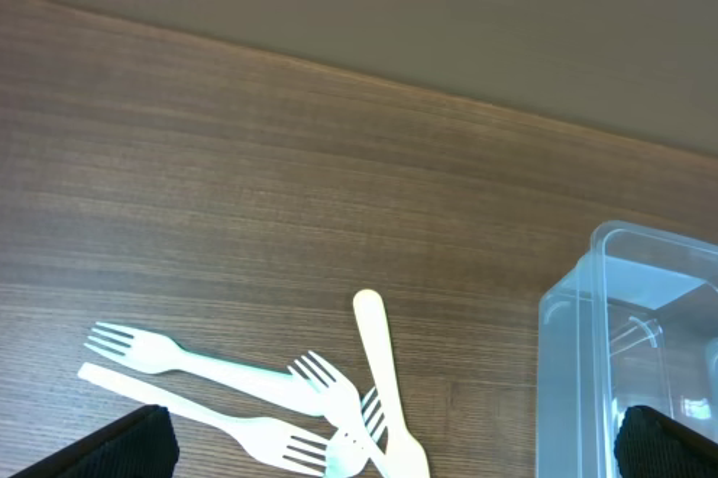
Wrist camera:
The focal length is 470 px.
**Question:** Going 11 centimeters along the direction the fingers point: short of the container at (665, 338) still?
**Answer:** yep

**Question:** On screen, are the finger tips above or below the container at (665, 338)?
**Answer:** below

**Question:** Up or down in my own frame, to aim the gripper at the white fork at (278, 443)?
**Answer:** down

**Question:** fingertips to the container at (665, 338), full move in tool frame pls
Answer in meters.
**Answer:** 0.223 meters to the right; 0.158 meters down; 0.254 meters forward

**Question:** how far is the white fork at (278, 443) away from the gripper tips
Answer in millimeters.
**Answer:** about 231 millimeters

